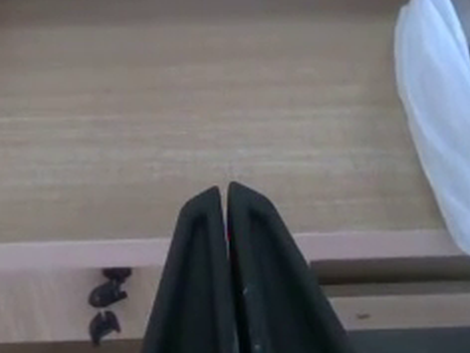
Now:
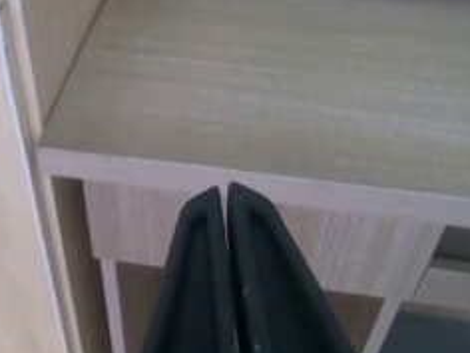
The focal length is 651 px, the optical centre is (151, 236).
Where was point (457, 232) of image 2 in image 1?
[323, 264]
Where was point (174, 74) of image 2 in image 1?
[3, 137]
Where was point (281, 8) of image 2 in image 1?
[113, 45]
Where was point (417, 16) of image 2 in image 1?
[253, 36]
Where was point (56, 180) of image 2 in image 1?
out of view
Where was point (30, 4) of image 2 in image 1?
out of view
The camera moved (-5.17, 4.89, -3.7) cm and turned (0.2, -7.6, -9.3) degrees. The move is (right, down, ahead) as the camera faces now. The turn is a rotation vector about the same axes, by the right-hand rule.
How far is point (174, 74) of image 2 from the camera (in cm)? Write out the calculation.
Same point in image 1: (3, 137)
Lens distortion: small
With the camera's turn undone = (3, 137) rotated by (-0.2, 7.6, 9.3) degrees = (109, 126)
Shift in x = 109 - 174 = -65 px
Pixels from centre = 109 - 151 = -42 px
Depth = (focal length * move right - pixels from centre * move ahead) / shift = (651 * (-5.17) - (-42) * (-3.7)) / (-65) = (-3365.67 - 155.4) / (-65) = -3521.07 / (-65) = 54.2 cm
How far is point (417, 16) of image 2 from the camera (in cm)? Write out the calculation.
Same point in image 1: (253, 36)
Lens distortion: small
With the camera's turn undone = (253, 36) rotated by (-0.2, 7.6, 9.3) degrees = (376, 59)
Shift in y = 59 - 16 = 43 px
Pixels from centre = 59 - 236 = -177 px
Depth = (focal length * move down - pixels from centre * move ahead) / shift = (651 * 4.89 - (-177) * (-3.7)) / 43 = (3183.39 - 654.9) / 43 = 2528.49 / 43 = 58.8 cm
